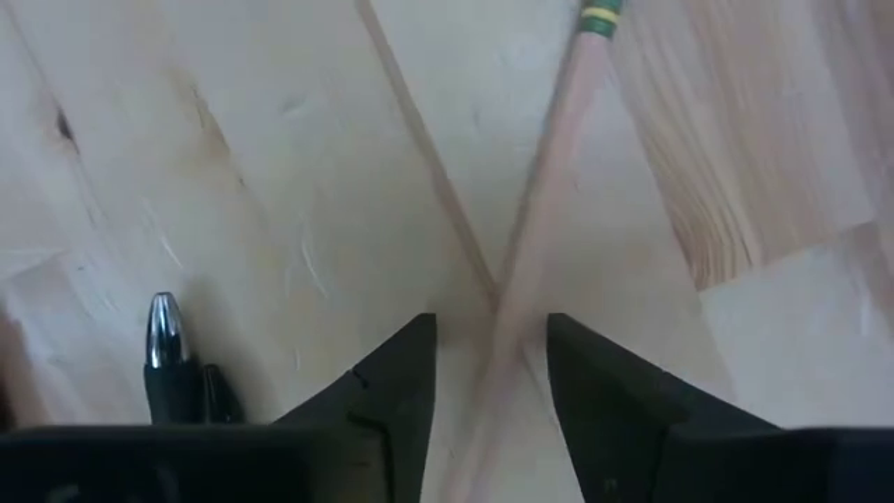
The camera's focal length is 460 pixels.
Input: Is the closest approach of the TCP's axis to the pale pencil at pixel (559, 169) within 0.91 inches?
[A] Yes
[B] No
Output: B
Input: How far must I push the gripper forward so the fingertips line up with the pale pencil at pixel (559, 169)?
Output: 0.005 meters
